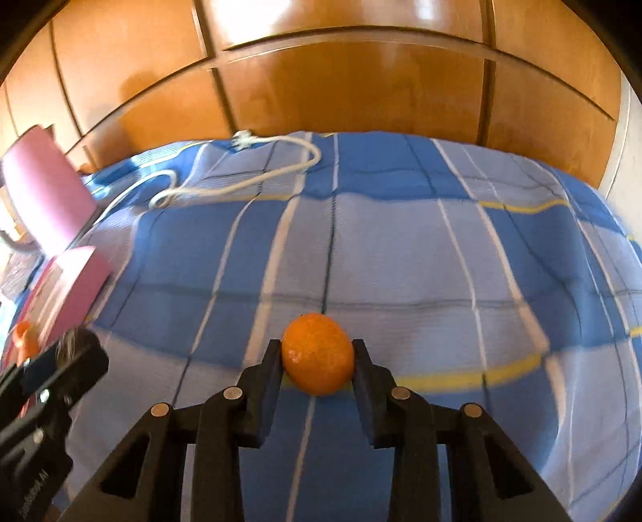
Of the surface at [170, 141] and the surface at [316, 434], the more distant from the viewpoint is the surface at [170, 141].
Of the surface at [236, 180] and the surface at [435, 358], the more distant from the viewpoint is the surface at [236, 180].
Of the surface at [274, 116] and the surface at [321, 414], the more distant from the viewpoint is the surface at [274, 116].
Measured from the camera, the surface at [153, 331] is 5.7 in away.
